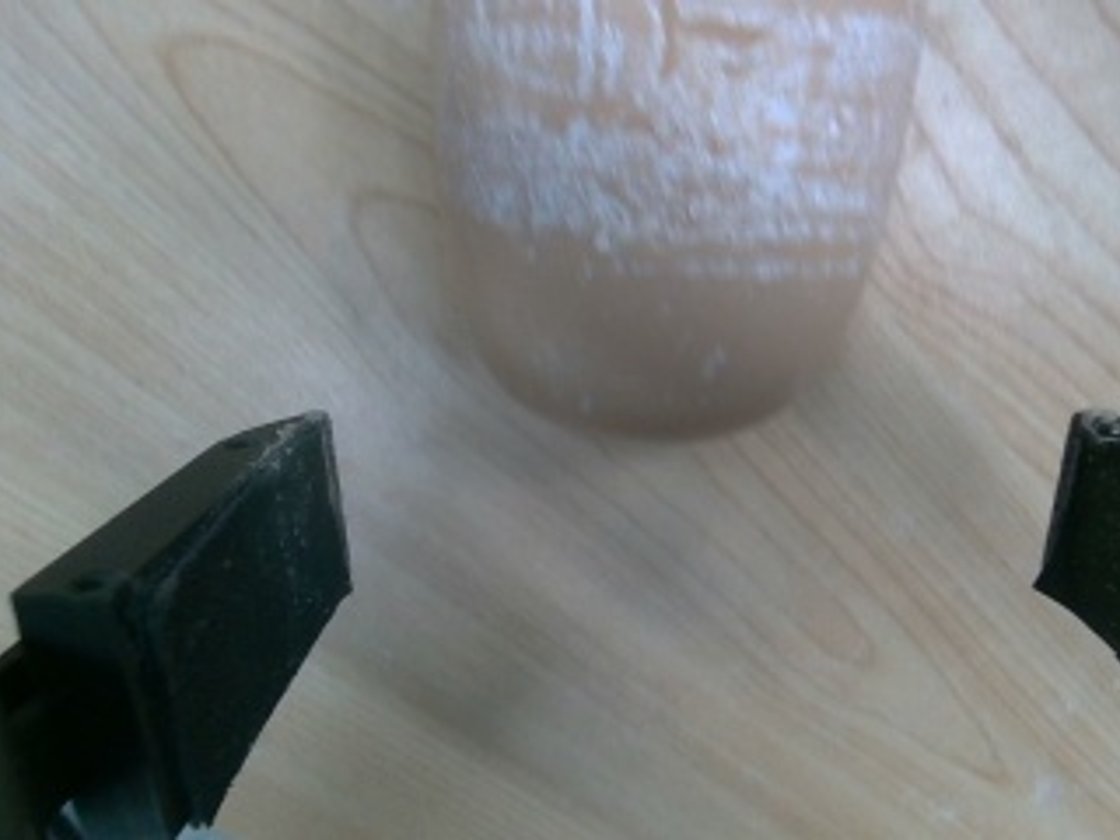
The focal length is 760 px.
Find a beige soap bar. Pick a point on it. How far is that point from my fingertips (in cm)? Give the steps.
Where the fingertips would meet: pixel (713, 463), depth: about 11.2 cm
Beige soap bar: pixel (673, 131), depth: about 8.3 cm
Forward = object depth - fingertip depth = 8.3 - 11.2 = -2.9 cm
Right of the fingertips: about -0.7 cm
Down from the fingertips: about -3.8 cm
Distance = sqrt(forward^2 + right^2 + down^2) = sqrt((-2.9)^2 + (-0.7)^2 + (-3.8)^2) = 4.8 cm
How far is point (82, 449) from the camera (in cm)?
12.5
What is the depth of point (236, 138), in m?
0.11
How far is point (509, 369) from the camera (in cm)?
10.0
